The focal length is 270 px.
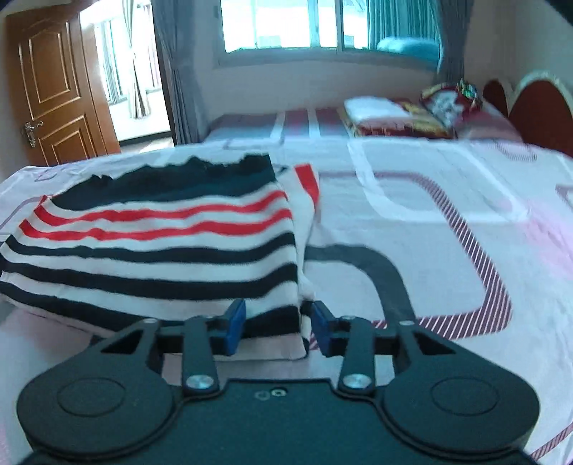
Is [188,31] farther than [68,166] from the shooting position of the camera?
Yes

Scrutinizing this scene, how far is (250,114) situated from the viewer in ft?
5.700

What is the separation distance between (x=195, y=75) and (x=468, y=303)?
1987 mm

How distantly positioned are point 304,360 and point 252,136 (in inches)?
53.97

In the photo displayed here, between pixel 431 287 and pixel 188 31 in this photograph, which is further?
pixel 188 31

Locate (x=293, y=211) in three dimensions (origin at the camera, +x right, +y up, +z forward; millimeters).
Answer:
(10, 33, 266)

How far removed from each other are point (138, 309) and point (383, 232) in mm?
226

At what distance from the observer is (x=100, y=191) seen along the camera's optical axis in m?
0.347

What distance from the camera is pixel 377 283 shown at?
200 millimetres

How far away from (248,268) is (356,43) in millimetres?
2255

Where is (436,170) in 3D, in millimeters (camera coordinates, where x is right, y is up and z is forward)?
(230, 110, 342)

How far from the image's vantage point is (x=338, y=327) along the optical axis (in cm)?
9.8

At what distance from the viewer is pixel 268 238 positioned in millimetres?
223

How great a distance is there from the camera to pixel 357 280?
0.203 m

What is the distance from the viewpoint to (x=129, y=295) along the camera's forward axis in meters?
0.191

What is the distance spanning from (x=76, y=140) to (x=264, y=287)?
2262 millimetres

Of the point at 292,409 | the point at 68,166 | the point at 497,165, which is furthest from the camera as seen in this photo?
the point at 68,166

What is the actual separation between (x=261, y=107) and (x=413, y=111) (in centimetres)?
104.1

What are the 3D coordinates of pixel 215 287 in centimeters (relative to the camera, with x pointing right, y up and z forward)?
(-5.1, -3.2, 19.7)

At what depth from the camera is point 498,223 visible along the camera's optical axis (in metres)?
0.240

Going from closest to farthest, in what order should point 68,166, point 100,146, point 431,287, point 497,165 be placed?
point 431,287, point 497,165, point 68,166, point 100,146

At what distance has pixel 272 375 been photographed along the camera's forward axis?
0.488ft
